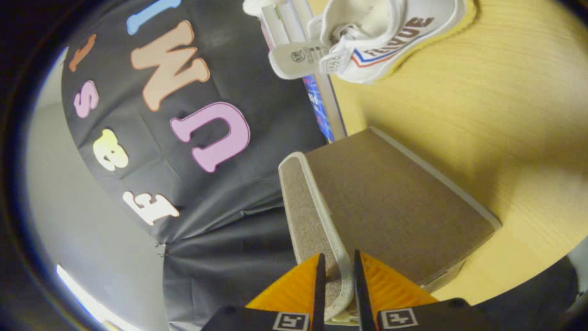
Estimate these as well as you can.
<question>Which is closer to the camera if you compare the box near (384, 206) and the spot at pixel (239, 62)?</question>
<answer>box near (384, 206)</answer>
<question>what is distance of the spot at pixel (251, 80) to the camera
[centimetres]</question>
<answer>75.9</answer>
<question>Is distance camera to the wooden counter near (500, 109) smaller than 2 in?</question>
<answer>No.</answer>
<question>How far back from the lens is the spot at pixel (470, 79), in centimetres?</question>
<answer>10.5</answer>
